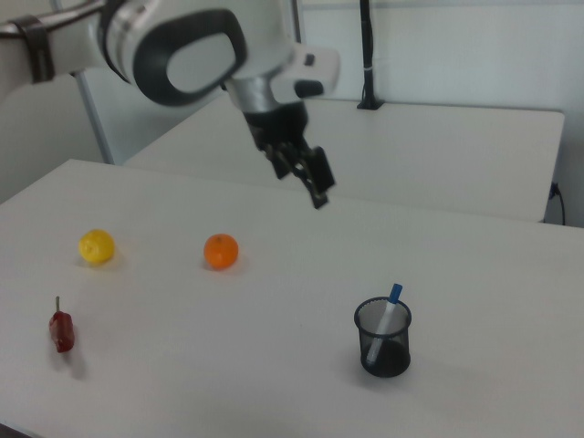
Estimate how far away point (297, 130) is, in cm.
65.6
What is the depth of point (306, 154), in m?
0.66
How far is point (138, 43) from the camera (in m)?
0.50
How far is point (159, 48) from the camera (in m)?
0.50
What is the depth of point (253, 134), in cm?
66.5
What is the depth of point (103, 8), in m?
0.56
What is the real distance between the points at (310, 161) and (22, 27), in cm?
32.6
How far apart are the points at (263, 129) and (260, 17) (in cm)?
13.6
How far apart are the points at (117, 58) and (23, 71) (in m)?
0.10
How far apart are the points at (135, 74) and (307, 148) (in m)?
0.23
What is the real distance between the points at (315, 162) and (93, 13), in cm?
28.6
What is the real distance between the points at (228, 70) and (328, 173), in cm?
19.0
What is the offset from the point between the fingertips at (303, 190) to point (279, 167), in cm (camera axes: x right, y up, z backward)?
-3.3, 3.3, -1.2
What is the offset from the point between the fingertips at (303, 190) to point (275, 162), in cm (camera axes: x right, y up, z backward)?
-3.9, 3.8, -0.3
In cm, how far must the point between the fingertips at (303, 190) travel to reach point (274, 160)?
5.8
